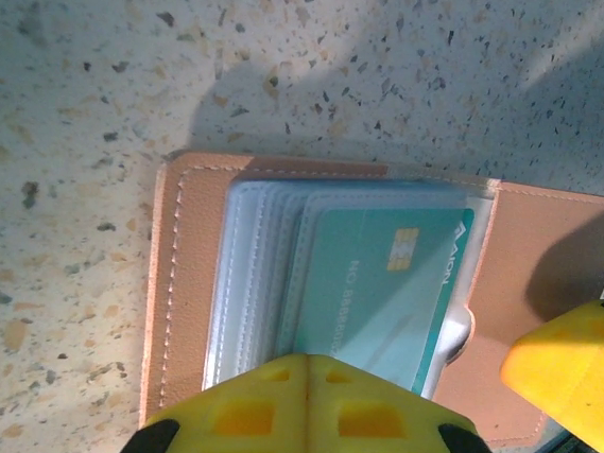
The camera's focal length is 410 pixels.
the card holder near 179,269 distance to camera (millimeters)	80
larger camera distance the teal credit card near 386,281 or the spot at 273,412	teal credit card near 386,281
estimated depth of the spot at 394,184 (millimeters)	101
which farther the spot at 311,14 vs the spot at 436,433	spot at 311,14
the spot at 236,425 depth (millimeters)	73
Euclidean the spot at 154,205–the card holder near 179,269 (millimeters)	14
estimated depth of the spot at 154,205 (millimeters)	76
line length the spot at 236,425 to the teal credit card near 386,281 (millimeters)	48
